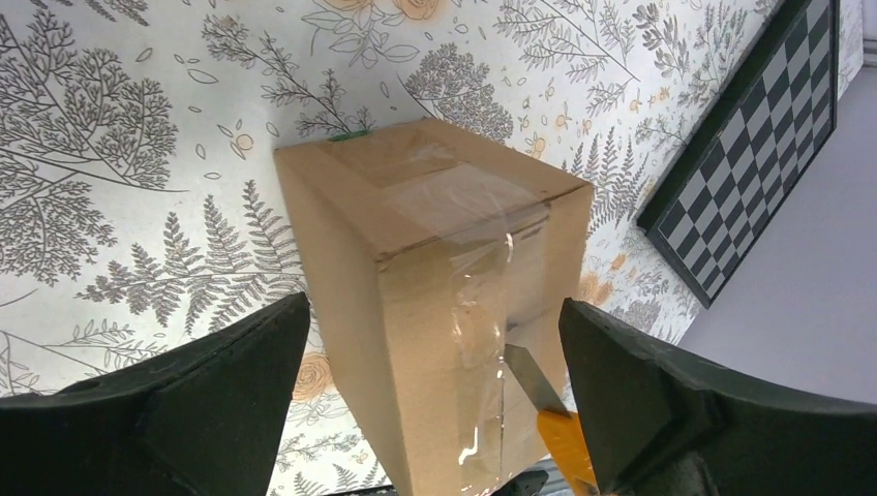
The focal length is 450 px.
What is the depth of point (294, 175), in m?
0.196
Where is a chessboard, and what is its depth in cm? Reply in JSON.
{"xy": [762, 133], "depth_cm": 49.7}
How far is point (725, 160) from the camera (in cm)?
47.1
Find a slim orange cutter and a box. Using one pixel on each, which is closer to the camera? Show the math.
Slim orange cutter: at (558, 426), depth ≈ 16.8 cm
Box: at (440, 222), depth ≈ 14.8 cm
Depths: 14.8 < 16.8
Answer: box
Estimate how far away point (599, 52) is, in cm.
31.7
